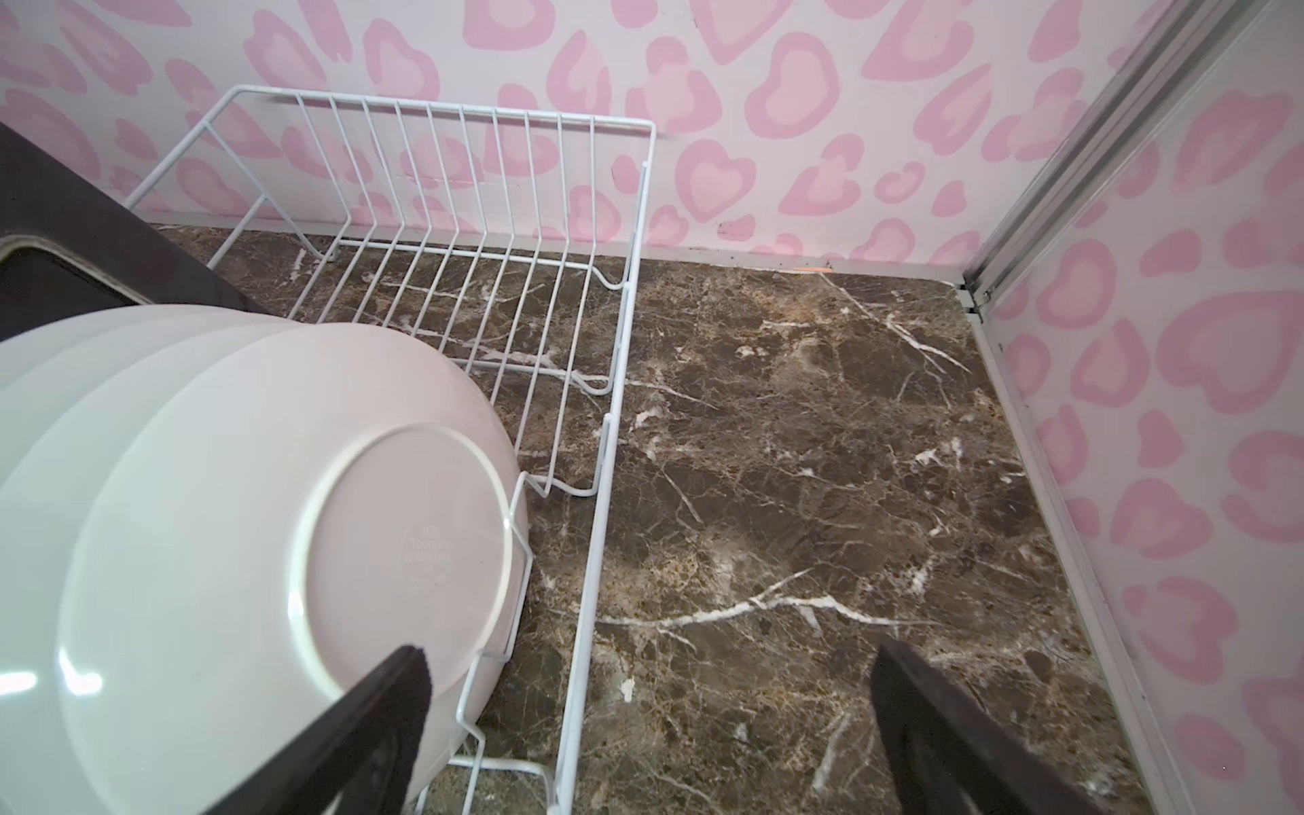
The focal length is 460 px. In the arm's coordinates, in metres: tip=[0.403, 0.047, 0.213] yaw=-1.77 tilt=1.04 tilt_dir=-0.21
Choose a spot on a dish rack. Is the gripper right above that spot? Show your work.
Dish rack: pixel (486, 239)
Going straight down, the gripper lands at: (638, 707)
Error right in the image ≈ -0.159 m
Error up in the image ≈ 0.369 m
Image right, in the arm's axes = (cos(yaw), sin(yaw)) = (cos(-1.77), sin(-1.77)) = (-0.198, -0.980)
Image up, in the arm's axes = (-sin(yaw), cos(yaw)) = (0.980, -0.198)
Move = error right · image right + error up · image up = -0.159 · (-0.198, -0.980) + 0.369 · (0.980, -0.198) = (0.393, 0.083) m
Goal = tip + move = (0.403, 0.047) + (0.393, 0.083) = (0.796, 0.130) m
Length of the move = √(0.393² + 0.083²) = 0.402 m
Lined up (within 0.02 m)? 0.402 ≥ 0.02, so no
